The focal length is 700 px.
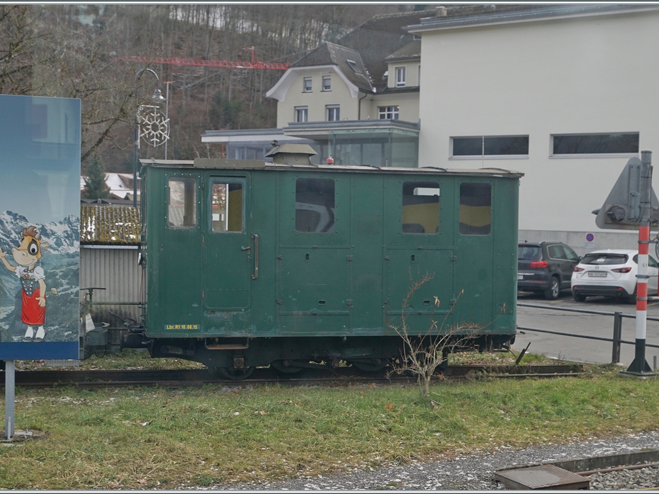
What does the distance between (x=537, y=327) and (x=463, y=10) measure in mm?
33237

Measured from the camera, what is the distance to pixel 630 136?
27.4 meters

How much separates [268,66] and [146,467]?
2434 inches

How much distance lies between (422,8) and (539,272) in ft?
157

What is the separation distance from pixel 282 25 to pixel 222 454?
216 ft

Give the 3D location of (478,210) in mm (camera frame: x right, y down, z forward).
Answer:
(2156, -528, 10088)

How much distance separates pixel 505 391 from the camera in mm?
9015

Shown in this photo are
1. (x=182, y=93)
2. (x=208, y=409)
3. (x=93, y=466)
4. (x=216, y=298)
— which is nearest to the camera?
(x=93, y=466)

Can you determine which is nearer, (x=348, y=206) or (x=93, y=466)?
(x=93, y=466)

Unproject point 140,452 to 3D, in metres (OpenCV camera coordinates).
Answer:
(-1.69, 1.84, 6.28)

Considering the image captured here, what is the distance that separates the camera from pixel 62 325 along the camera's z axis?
679 cm

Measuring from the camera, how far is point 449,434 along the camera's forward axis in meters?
7.34

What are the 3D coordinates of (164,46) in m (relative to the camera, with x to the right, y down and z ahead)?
(-14.43, -17.53, 61.52)

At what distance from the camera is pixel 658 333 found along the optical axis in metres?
14.8

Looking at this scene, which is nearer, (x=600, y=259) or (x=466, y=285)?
(x=466, y=285)

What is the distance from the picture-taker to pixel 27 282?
21.8 feet

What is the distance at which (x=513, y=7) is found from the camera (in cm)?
3238

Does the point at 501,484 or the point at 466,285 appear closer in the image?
the point at 501,484

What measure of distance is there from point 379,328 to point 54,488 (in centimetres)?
513

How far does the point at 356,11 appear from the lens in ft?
207

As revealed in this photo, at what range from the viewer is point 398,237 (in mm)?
9820

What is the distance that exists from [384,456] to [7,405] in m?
3.57

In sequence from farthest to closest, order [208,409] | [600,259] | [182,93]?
1. [182,93]
2. [600,259]
3. [208,409]
